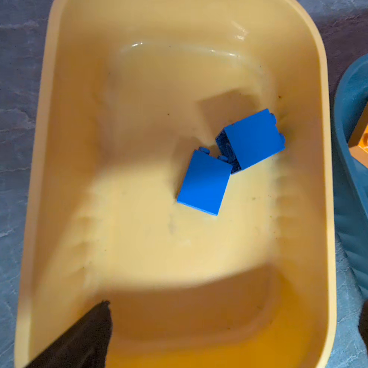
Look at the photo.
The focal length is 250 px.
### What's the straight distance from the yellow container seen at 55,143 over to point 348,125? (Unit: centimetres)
23.3 cm

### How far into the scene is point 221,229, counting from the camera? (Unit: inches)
8.0 in

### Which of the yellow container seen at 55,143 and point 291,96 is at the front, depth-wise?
The yellow container seen at 55,143

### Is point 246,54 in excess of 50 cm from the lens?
No

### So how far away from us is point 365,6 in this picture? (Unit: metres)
0.226 m

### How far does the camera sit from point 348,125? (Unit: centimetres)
21.2 cm

